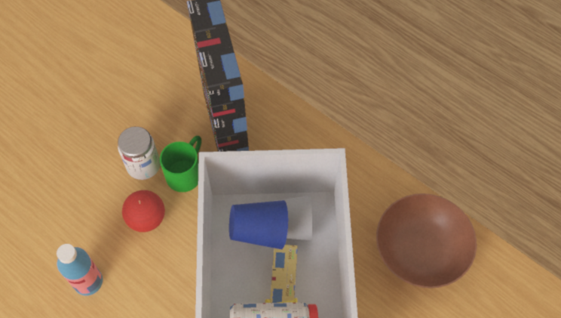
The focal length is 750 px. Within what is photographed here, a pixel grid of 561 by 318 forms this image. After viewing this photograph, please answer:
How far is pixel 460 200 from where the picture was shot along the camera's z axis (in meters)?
2.421

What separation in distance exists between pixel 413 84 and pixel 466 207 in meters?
0.488

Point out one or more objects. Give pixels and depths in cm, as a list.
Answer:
- cup [259,223]: 128.7 cm
- bottle [78,270]: 128.9 cm
- bowl [426,240]: 143.4 cm
- jar [139,152]: 140.6 cm

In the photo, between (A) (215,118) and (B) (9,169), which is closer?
(A) (215,118)

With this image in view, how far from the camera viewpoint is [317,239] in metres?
1.437

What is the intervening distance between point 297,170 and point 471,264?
36.2 cm

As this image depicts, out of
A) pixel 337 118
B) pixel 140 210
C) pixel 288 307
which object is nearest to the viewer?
pixel 288 307

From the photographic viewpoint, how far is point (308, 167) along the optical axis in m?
1.380

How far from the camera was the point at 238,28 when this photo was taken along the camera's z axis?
2.733 metres

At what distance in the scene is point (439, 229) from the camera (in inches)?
56.69

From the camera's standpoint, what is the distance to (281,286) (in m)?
1.355

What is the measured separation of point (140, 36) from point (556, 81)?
5.277ft

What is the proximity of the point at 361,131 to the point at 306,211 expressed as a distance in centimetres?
120.3

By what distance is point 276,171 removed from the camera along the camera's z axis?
54.75 inches

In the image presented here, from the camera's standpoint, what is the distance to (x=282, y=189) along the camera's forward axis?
146.7 cm

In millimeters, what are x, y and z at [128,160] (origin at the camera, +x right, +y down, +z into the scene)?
(-288, 3, 1422)

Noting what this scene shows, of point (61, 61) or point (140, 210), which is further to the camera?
point (61, 61)

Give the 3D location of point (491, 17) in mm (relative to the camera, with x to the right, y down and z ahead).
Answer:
(777, -520, 2751)
